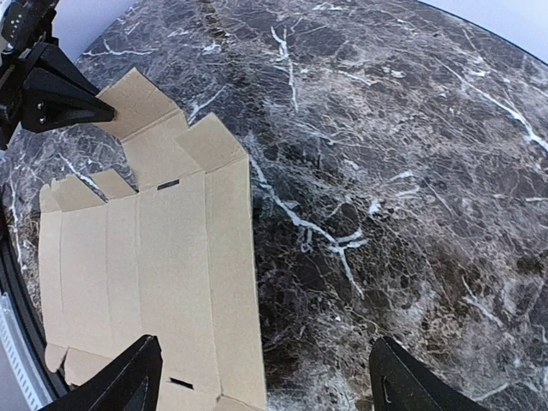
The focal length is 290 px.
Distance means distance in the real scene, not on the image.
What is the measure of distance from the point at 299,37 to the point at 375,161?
0.689ft

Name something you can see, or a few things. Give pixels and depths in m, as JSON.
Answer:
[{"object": "paper box", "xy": [171, 257], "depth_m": 0.243}]

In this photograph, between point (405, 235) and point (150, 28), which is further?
point (150, 28)

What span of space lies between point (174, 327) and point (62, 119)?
0.203 m

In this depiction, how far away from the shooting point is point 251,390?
16.9 centimetres

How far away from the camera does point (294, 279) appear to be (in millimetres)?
244

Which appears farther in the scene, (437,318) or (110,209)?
(110,209)

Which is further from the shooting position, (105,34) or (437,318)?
(105,34)

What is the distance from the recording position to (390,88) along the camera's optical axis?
0.925 feet

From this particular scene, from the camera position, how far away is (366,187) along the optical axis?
25.4 centimetres

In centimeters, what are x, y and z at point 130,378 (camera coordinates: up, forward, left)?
(-5.0, 7.0, 4.0)

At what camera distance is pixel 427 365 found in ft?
0.616

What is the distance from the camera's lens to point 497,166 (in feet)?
0.730

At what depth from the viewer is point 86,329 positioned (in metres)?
0.272

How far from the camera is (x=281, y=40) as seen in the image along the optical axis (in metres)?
0.351

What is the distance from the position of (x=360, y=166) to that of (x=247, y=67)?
0.200 meters

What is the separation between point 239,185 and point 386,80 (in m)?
0.218

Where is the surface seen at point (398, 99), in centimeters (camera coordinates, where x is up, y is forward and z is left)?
(11.3, 27.5, -14.0)
